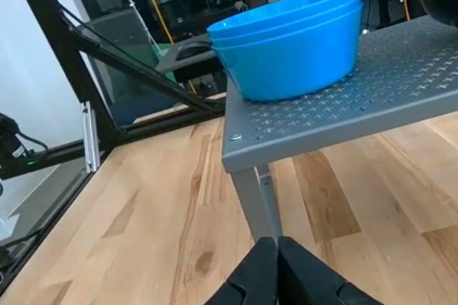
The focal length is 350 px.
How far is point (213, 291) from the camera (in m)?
0.314
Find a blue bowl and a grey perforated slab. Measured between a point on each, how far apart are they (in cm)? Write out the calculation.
Blue bowl: pixel (288, 65), depth ≈ 24.0 cm
Grey perforated slab: pixel (430, 72), depth ≈ 23.4 cm
Gap in the image plane ≈ 9.5 cm
Depth gap = 24.0 - 23.4 = 0.6 cm
Total distance = sqrt(gap in the image plane^2 + depth gap^2) = sqrt(9.5^2 + 0.6^2) = 9.5 cm
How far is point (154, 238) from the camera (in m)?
0.419
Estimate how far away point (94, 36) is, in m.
0.687
